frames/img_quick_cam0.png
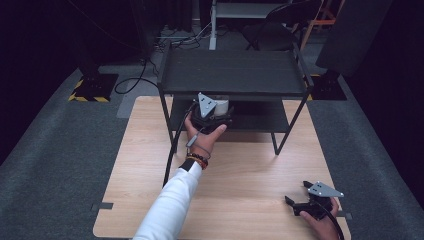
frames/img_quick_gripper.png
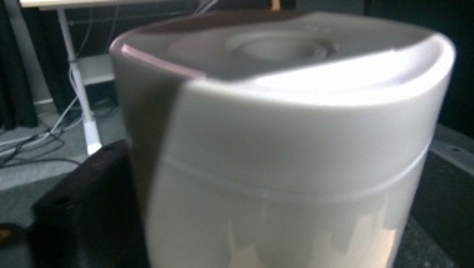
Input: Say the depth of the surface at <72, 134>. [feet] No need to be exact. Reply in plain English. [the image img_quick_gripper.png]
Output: It's 6ft away.
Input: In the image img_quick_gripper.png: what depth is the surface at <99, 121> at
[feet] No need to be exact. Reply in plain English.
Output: It's 6ft away.
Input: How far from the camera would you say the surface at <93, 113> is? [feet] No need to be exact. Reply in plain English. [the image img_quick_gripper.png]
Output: It's 6ft away.
